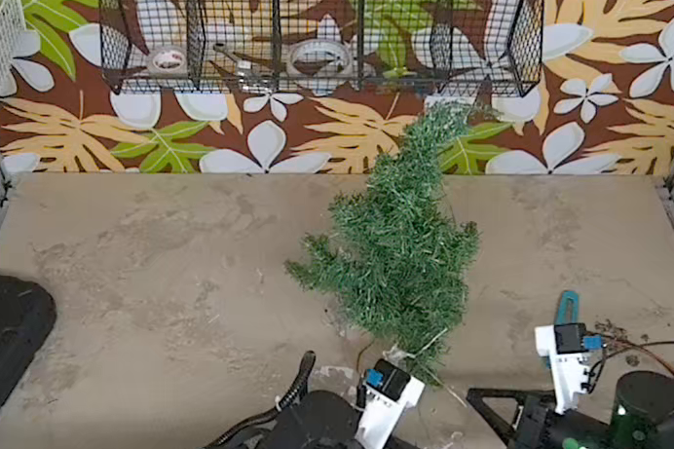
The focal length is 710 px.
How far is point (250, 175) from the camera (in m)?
1.25
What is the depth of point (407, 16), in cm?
99.0
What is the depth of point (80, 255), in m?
1.13
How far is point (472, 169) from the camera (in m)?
1.26
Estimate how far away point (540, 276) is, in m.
1.11
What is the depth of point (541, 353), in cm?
74.4
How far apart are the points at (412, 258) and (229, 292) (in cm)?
37.5
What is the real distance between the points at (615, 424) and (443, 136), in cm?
32.0
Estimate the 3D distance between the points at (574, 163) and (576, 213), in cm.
11.4
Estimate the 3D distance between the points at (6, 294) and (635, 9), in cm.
98.1
